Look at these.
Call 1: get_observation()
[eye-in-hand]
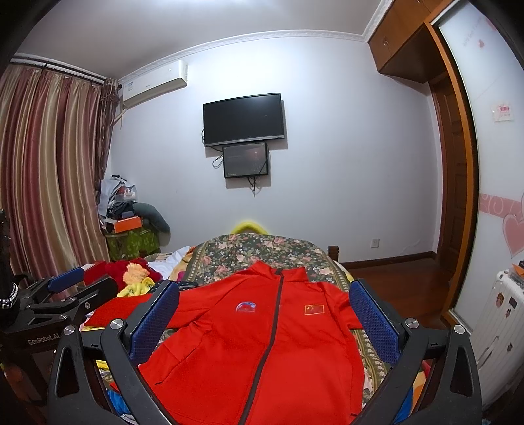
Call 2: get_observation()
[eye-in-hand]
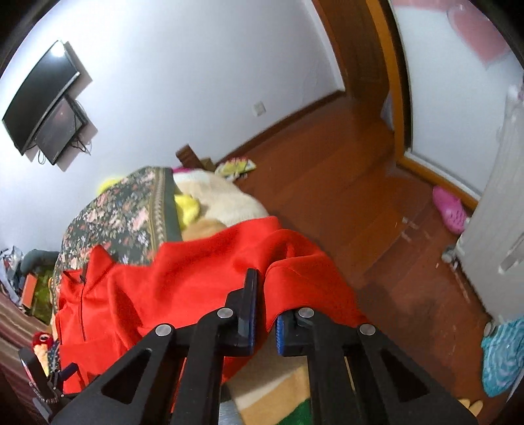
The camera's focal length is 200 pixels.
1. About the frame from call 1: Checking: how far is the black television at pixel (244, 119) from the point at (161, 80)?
1.08 m.
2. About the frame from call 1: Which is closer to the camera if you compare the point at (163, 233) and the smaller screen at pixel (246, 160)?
The smaller screen at pixel (246, 160).
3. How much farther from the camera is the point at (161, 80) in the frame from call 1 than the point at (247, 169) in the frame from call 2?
0.22 m.
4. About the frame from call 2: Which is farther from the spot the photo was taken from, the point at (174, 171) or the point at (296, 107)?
The point at (296, 107).
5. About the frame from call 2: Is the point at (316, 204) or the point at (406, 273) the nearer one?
The point at (406, 273).
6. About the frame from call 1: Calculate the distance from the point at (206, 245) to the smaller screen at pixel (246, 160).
0.92 m.
